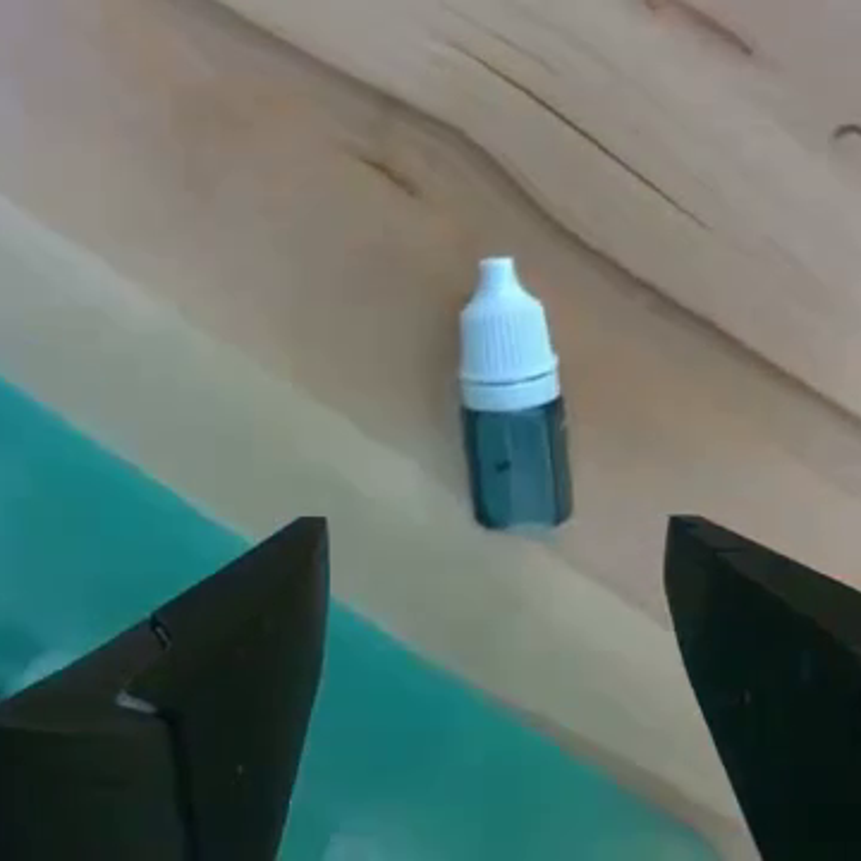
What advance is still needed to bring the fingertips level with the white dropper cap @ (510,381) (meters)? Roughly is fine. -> 0.03 meters
